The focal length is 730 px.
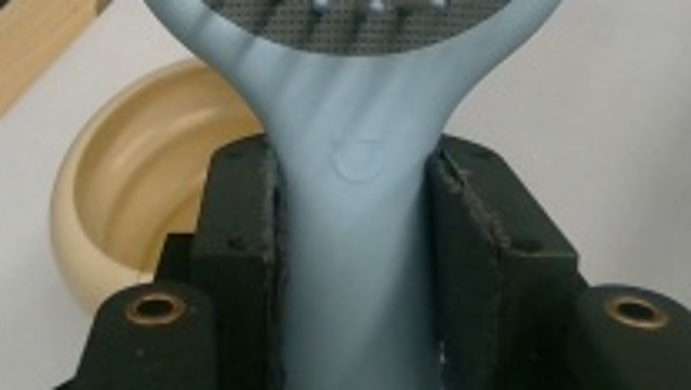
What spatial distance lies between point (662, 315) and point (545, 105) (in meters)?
0.27

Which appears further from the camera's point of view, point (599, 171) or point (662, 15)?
point (662, 15)

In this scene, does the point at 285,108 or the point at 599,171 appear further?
the point at 599,171

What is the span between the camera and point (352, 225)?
0.304ft

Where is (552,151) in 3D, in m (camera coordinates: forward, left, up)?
(0.320, -0.088, 0.019)

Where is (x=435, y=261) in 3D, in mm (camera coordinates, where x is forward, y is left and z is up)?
(95, -11, -8)

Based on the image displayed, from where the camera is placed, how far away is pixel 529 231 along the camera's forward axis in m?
0.08

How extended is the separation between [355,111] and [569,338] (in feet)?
0.12

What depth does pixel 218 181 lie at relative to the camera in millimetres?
91

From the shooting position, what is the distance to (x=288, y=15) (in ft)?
0.30

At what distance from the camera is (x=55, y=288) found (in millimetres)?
310

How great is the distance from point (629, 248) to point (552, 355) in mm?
230

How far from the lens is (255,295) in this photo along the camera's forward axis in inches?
2.98

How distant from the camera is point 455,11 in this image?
0.09m

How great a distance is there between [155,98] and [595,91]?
20.3cm

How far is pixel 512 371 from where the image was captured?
3.07 inches

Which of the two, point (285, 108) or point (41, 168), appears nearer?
point (285, 108)

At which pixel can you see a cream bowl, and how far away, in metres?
(135,171), 0.238 metres
